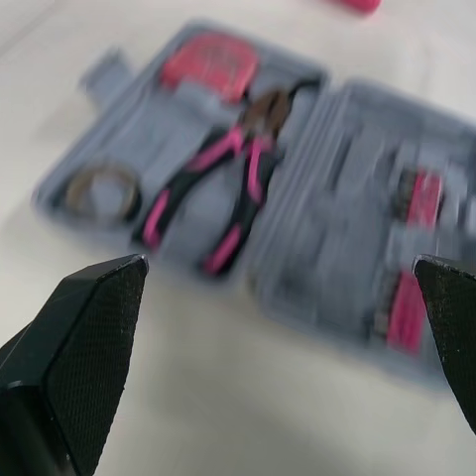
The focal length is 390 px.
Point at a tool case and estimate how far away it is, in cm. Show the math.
Pixel: (331, 242)
Edge pixels: (93, 101), (466, 261)
Apparent size = √((466 − 93)² + (261 − 101)²) = 406 px
True size ≈ 24.9 cm
Depth = focal length × true size ÷ apparent size = 390 × 24.9 ÷ 406 = 23.9 cm
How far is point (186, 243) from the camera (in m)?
0.21
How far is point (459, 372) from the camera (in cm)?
8.2
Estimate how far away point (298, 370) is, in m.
0.19
